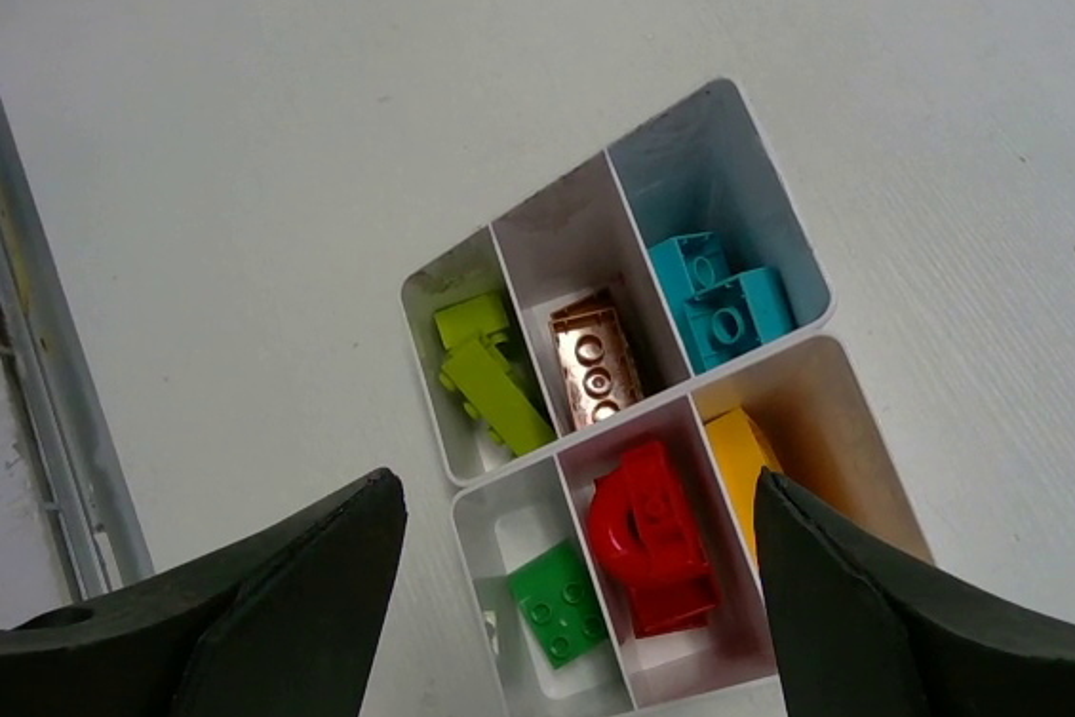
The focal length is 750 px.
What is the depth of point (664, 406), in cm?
25.1
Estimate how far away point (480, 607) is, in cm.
28.2
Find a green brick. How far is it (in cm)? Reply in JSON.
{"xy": [552, 586], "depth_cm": 32.5}
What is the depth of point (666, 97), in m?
0.40
